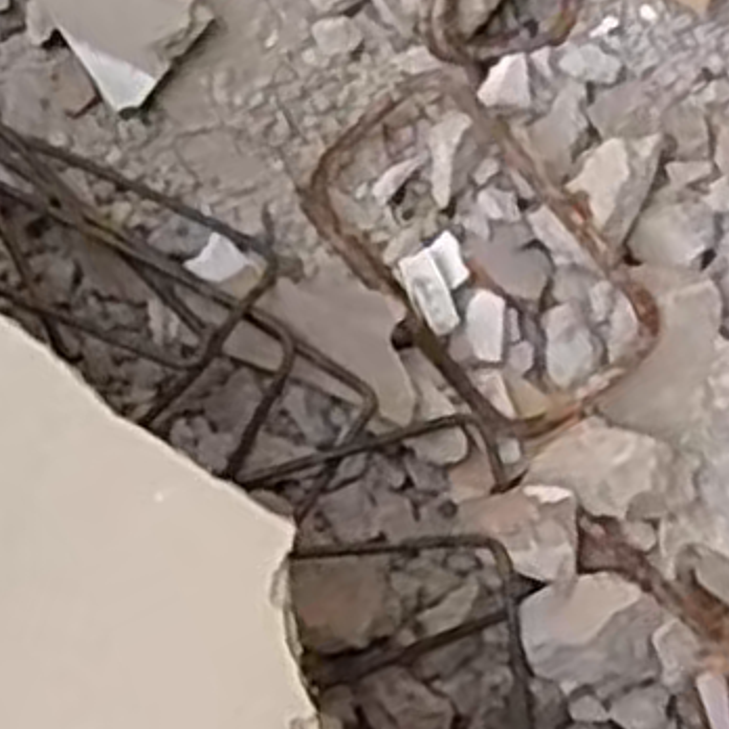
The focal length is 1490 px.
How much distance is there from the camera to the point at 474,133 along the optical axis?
2.009 feet

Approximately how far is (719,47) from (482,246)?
0.138m

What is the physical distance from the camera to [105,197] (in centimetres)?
60.3

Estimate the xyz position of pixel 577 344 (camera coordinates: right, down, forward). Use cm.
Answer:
(8.2, -0.8, 57.8)

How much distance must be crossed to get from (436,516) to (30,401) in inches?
9.02

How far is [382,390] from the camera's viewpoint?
56.0 centimetres

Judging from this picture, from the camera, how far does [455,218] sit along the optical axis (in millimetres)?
620

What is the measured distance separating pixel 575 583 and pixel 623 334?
98 millimetres

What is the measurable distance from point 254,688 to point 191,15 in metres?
0.321

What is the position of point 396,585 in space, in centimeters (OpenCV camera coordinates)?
(1.2, 8.4, 57.6)

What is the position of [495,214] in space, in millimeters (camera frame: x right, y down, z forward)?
(54, -62, 613)

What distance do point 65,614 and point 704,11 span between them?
0.395 m

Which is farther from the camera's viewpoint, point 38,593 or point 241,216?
point 241,216

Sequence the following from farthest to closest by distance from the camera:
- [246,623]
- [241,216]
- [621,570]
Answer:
[241,216]
[621,570]
[246,623]

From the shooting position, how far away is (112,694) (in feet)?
1.261

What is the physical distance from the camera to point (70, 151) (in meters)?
0.593

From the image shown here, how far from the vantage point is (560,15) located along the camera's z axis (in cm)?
65.5

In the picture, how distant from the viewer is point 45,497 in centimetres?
39.3

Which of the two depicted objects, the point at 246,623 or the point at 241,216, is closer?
the point at 246,623

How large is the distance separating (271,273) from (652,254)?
0.505ft

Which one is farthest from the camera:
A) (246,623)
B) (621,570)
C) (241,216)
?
(241,216)

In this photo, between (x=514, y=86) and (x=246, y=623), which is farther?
(x=514, y=86)

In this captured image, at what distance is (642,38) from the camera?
64.2cm
